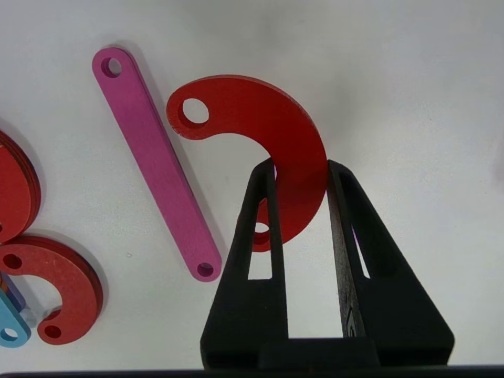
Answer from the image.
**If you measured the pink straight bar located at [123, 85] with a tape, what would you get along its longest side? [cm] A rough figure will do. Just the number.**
13

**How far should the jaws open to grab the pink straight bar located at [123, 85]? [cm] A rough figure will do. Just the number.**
2

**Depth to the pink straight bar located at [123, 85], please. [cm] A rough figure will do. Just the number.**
16

